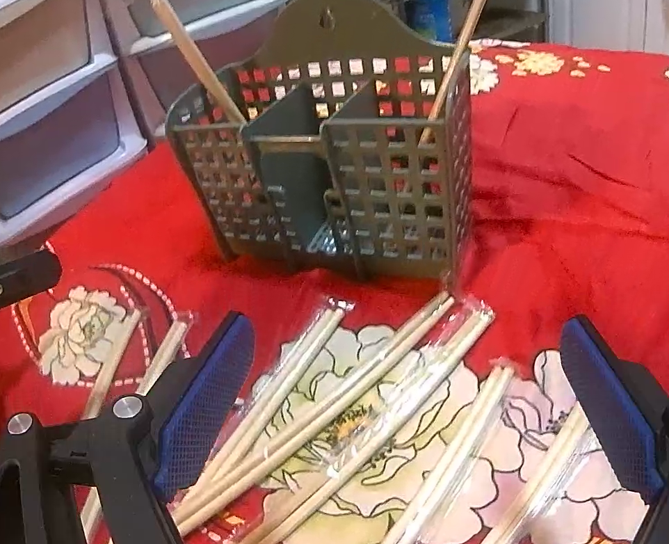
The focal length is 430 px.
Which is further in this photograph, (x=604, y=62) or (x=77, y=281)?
(x=604, y=62)

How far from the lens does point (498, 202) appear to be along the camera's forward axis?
273 mm

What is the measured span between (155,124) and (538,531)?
0.796 metres

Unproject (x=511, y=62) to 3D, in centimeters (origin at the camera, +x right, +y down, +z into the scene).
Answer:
(21.2, -25.3, 44.3)

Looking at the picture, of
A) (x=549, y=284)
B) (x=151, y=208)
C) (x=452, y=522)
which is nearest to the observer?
(x=452, y=522)

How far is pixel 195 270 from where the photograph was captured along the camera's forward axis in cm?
30.5

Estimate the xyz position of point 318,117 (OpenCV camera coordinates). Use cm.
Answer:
(-1.3, -10.2, 27.3)

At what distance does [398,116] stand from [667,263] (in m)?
0.189

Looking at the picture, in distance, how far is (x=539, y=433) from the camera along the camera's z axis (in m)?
0.165

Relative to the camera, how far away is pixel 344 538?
15.4cm

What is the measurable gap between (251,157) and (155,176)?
0.895 ft

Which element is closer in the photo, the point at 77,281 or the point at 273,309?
the point at 273,309

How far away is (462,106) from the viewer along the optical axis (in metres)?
0.195

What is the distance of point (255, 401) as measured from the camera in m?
0.210

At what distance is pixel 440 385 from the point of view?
0.198 m

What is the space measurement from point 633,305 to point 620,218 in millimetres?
68

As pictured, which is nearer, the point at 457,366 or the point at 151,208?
the point at 457,366

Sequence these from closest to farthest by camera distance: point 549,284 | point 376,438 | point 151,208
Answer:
point 376,438
point 549,284
point 151,208

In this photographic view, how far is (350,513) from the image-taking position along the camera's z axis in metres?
0.162

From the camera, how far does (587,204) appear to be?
0.795ft

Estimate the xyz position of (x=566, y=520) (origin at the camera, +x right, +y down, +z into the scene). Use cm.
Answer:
(8.4, 10.3, 13.0)

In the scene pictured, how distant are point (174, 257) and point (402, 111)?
0.671 feet

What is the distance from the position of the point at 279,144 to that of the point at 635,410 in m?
0.199
